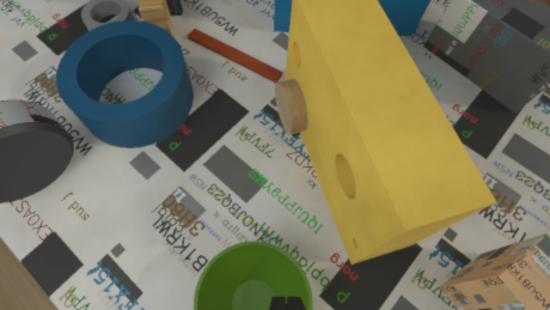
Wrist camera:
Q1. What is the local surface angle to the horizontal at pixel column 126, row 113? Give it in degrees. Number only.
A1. 1

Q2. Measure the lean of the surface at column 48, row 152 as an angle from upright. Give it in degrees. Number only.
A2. 0

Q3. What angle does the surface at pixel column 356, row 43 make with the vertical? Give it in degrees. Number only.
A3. 90

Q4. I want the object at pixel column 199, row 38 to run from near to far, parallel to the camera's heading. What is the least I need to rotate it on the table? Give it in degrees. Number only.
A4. 63

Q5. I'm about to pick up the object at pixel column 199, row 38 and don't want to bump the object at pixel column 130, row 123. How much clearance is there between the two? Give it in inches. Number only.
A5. 1.3

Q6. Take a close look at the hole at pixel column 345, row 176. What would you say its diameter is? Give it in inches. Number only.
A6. 1.3

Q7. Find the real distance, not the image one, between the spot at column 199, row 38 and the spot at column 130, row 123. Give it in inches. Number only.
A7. 5.4

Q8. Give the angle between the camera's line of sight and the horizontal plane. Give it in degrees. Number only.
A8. 65

